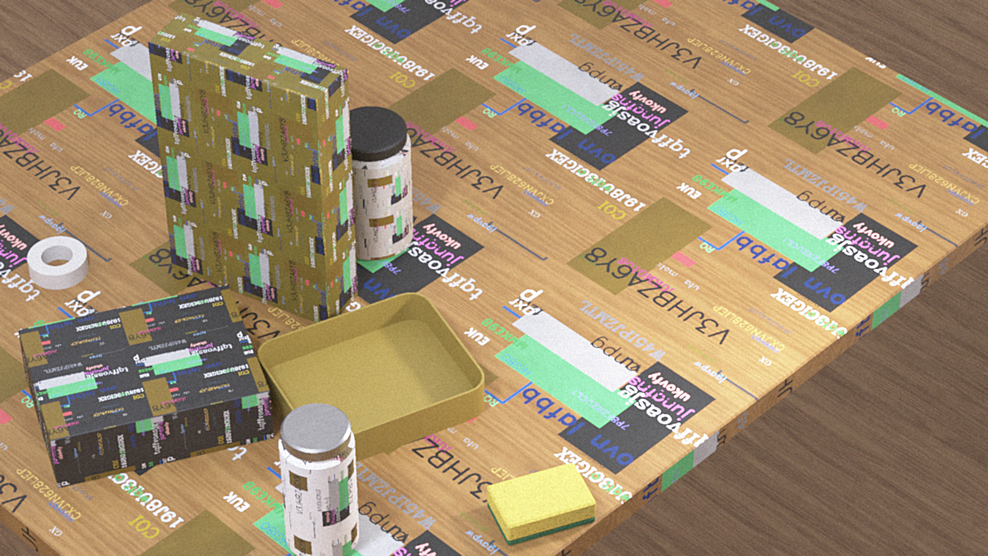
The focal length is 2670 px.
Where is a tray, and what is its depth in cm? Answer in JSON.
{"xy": [378, 372], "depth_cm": 258.2}
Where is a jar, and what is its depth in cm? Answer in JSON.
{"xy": [319, 481], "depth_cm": 232.6}
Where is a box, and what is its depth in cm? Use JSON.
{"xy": [255, 166], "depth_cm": 254.0}
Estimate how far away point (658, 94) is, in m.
2.911
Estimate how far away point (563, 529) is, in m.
2.430
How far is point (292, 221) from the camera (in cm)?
256.2
